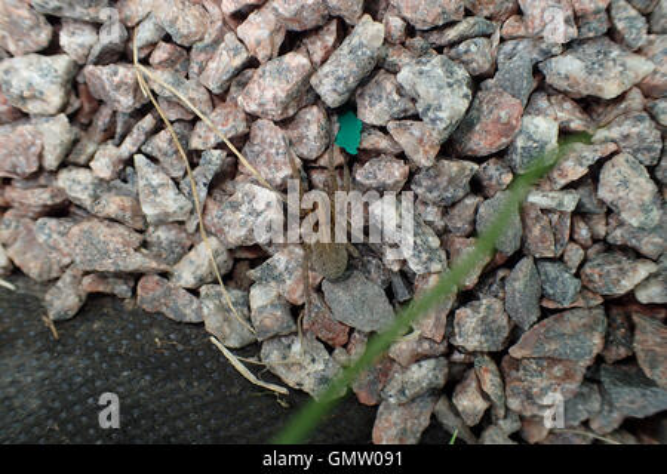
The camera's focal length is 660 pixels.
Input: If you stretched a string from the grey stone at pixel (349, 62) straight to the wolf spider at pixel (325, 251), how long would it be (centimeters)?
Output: 4.1 cm.
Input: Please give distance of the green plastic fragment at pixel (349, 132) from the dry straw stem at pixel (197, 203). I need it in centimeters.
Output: 3.9 cm.
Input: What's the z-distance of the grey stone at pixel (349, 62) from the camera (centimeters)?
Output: 14.0 cm.
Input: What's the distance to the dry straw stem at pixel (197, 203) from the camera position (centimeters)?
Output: 15.5 cm.
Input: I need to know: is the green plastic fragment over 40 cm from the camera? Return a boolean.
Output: False
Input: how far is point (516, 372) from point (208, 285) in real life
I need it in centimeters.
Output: 7.3 cm.
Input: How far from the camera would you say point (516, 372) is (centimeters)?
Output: 14.0 cm.
